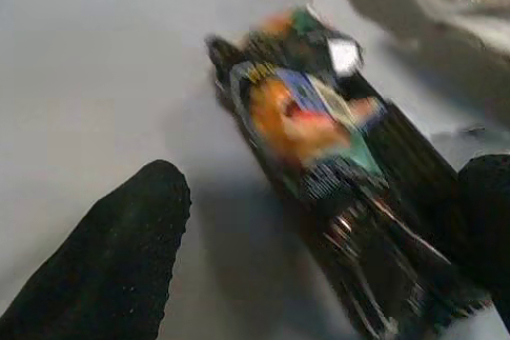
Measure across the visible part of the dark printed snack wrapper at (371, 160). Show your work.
True size: about 3.9 cm
Edge pixels: (298, 203), (419, 133)
Size in pixels = sqrt((419 - 298)^2 + (203 - 133)^2) = 140 px
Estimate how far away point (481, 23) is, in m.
0.167
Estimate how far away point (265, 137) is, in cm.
12.8
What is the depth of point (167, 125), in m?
0.159
